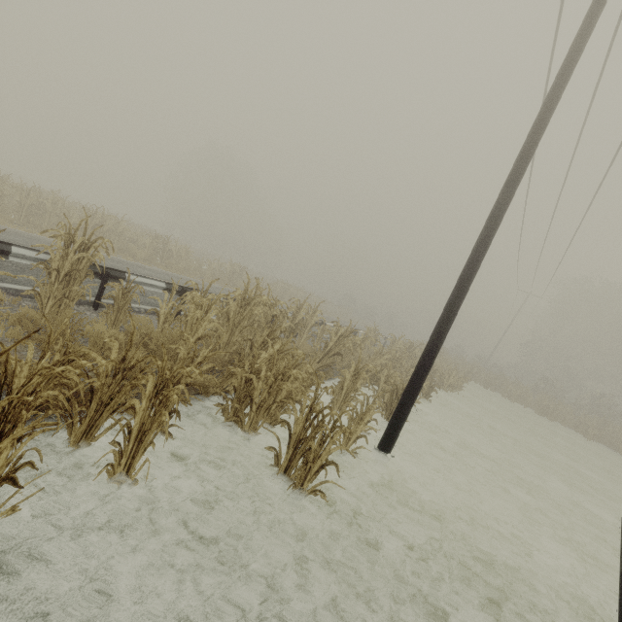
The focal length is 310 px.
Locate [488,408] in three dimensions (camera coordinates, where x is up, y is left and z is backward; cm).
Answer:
(-672, -1221, -2141)

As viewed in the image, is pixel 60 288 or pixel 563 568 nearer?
pixel 60 288

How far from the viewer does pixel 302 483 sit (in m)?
4.18

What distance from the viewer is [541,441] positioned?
691 inches

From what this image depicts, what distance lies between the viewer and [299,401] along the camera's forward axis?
6.34m

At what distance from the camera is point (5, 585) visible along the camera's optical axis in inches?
89.4

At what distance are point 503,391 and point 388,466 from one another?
25495mm

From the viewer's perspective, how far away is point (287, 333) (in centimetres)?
880

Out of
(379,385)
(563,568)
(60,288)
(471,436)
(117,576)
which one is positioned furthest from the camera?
(471,436)

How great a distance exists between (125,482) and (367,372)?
8059mm

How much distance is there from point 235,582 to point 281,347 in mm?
3264

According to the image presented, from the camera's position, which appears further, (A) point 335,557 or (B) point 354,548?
(B) point 354,548

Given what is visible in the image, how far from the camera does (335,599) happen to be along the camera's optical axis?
326 cm

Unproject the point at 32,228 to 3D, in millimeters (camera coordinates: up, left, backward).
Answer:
(3505, 11884, -13273)

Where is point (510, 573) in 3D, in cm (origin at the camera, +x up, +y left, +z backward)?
(-416, -316, -493)

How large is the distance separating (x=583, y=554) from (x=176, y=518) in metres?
8.48

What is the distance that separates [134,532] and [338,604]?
2.20 metres

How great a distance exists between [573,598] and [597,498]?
9058mm

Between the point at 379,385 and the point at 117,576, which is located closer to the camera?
the point at 117,576

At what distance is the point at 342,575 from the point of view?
11.7ft

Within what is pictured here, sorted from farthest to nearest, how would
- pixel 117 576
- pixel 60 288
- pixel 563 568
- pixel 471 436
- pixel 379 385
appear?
pixel 471 436 > pixel 379 385 > pixel 563 568 > pixel 60 288 > pixel 117 576

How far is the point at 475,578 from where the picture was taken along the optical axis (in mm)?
4477
